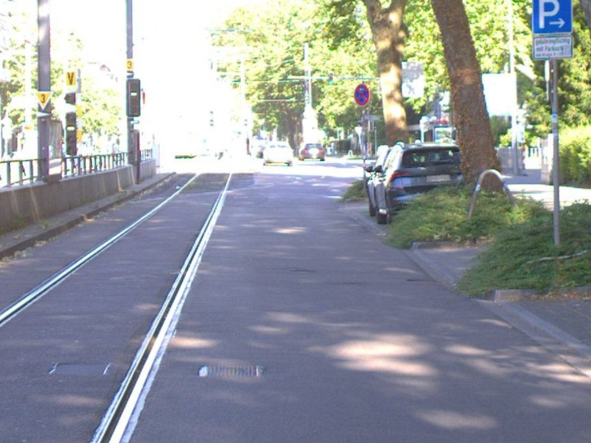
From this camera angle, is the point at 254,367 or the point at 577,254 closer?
the point at 254,367

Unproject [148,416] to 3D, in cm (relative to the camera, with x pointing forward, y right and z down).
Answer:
(1275, -81, 106)

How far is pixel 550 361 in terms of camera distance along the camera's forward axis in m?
16.3

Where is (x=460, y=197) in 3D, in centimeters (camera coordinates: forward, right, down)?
(3513, 249, -36)

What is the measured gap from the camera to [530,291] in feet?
73.8

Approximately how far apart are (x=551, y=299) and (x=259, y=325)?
379cm

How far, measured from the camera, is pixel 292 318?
2007 centimetres

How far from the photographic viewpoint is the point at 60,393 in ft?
45.3

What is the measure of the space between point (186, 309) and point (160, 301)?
0.57 m

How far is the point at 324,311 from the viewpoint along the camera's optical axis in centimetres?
2088

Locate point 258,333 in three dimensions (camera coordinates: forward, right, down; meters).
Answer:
(18.35, -0.30, 0.88)

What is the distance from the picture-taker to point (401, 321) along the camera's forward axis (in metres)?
19.8

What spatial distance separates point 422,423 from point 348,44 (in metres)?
49.6

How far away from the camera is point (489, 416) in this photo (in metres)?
13.1

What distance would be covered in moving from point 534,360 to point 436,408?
311 cm

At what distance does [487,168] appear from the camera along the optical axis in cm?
3884

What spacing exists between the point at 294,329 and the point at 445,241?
1466 cm

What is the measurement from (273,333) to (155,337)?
40.8 inches

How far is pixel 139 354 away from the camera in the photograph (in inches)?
646
